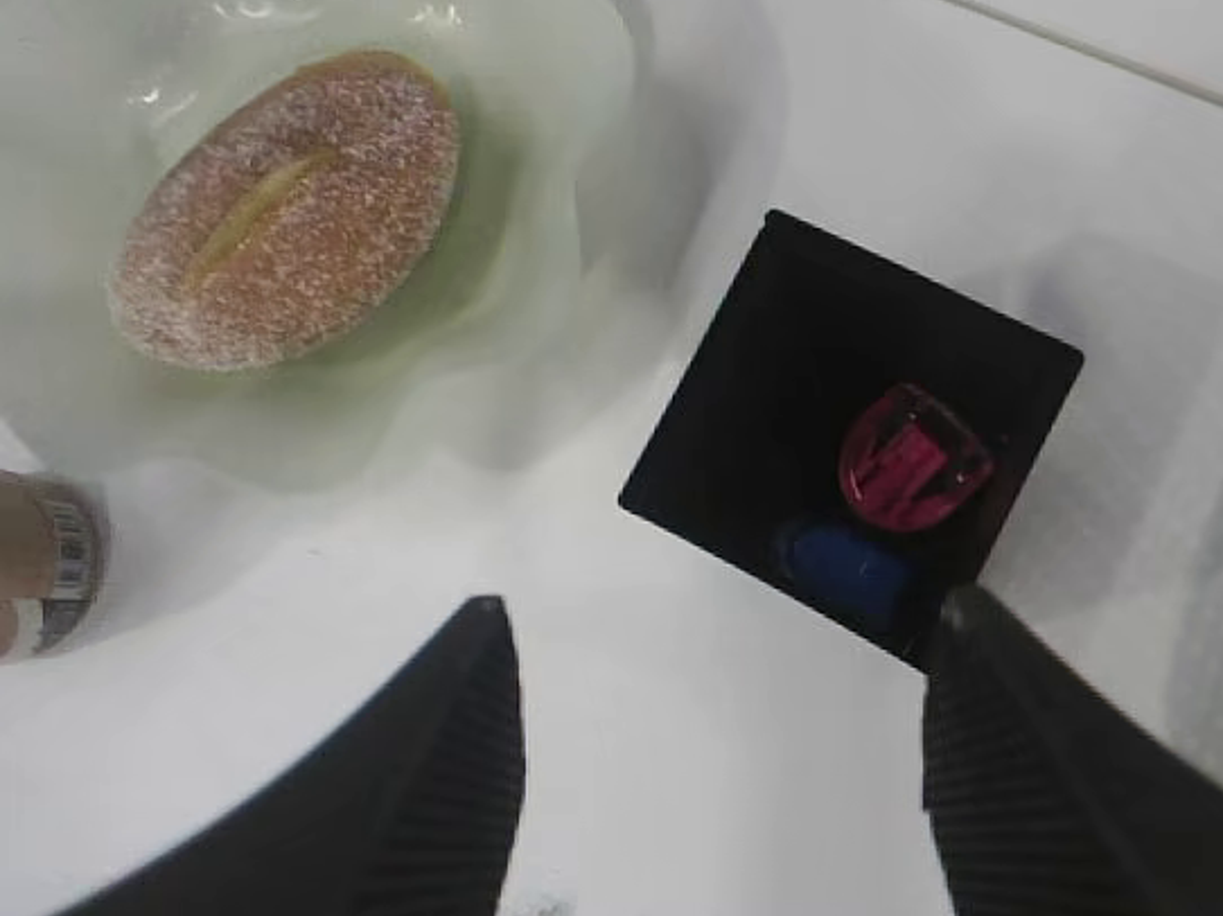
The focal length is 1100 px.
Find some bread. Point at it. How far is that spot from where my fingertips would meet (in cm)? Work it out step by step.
Where the fingertips would meet: at (715, 622), depth ≈ 12.1 cm
Bread: at (303, 208), depth ≈ 29.9 cm
Ahead = object depth - fingertip depth = 29.9 - 12.1 = 17.8 cm
Right of the fingertips ≈ -11.2 cm
Down from the fingertips ≈ -7.4 cm
Distance = sqrt(ahead^2 + right^2 + down^2) = sqrt(17.8^2 + (-11.2)^2 + (-7.4)^2) = 22.3 cm
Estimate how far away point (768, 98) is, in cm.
35.5
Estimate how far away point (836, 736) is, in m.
0.315
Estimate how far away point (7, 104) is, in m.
0.339
